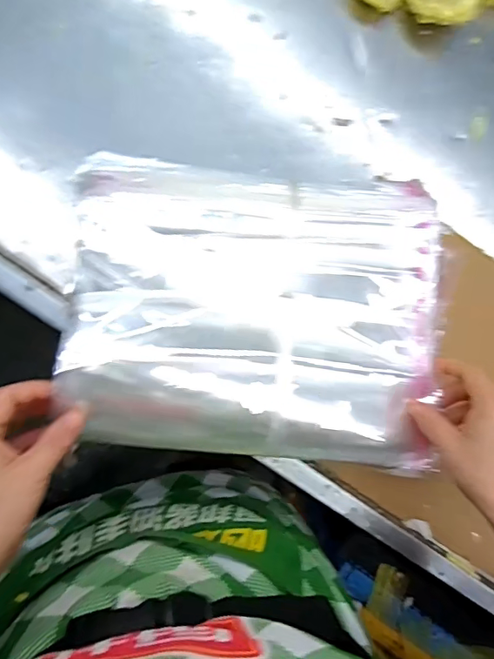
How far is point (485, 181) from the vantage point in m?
0.520

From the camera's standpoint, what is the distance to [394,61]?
49.5 cm

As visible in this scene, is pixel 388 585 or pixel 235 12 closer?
pixel 235 12

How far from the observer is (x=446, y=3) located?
1.525ft

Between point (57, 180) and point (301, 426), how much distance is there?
31.0 cm

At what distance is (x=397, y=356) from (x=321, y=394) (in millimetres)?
76

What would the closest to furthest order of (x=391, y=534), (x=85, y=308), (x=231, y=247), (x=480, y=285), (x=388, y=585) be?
(x=85, y=308) < (x=231, y=247) < (x=391, y=534) < (x=480, y=285) < (x=388, y=585)

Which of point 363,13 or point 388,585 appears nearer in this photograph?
point 363,13

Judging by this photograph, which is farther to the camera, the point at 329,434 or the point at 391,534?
the point at 391,534

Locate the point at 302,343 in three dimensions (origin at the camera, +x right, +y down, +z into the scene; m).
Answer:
(0.045, 0.011, 0.399)

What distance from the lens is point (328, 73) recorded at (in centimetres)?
49.1

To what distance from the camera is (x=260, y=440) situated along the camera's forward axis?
1.309 ft

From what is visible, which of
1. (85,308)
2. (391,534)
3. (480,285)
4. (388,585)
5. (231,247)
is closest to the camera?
(85,308)

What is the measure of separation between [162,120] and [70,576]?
405mm

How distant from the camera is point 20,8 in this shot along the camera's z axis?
453 mm

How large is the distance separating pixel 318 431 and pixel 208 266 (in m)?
0.163

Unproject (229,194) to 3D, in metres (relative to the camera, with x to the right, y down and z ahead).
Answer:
(-0.015, -0.112, 0.416)

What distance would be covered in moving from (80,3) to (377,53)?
0.931ft

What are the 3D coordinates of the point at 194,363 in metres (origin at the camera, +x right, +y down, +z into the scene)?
(-0.041, 0.027, 0.391)

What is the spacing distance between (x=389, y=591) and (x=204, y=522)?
1.265 ft

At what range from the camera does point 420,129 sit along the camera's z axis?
0.506 metres

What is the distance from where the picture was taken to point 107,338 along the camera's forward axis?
14.74 inches

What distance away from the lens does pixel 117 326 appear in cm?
38.0
